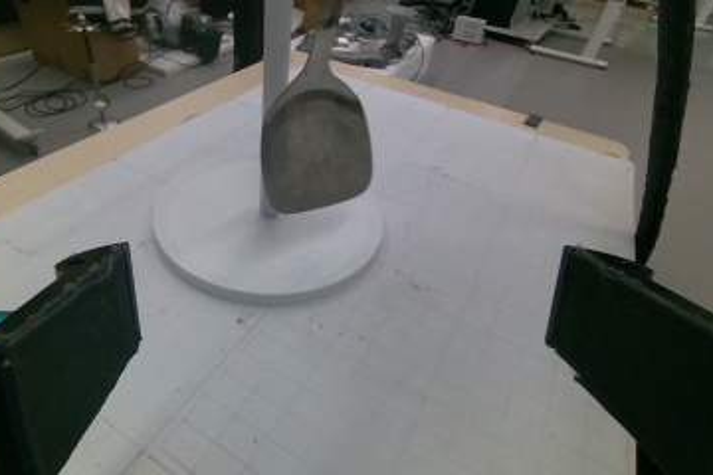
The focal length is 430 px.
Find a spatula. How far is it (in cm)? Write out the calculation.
Pixel: (315, 129)
Opposite edges: (272, 106), (361, 106)
Apparent size = 361 - 272 = 89 px
Actual size ≈ 6.0 cm
Depth = focal length · actual size / apparent size = 430 · 6.0 / 89 = 29.0 cm
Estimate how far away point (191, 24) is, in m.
2.387
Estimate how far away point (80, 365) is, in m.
0.068
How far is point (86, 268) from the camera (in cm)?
7.4
